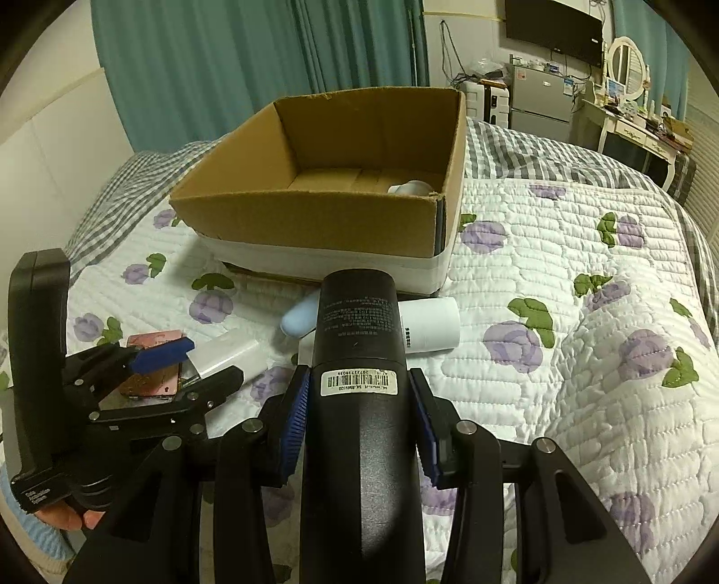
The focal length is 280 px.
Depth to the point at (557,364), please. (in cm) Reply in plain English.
Approximately 16.6 centimetres.
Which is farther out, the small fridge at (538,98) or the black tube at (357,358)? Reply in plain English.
Farther: the small fridge
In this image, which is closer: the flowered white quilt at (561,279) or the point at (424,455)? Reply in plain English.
Going with the point at (424,455).
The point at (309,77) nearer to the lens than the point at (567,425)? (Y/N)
N
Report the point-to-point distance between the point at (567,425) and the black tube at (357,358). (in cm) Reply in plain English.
That's roughly 14.8 centimetres.
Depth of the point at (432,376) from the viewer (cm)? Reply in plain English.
Roughly 17.8 centimetres.
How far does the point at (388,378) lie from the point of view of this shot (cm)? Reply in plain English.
10.1 centimetres or so.
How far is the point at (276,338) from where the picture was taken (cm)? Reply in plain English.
Depth: 22.6 centimetres.
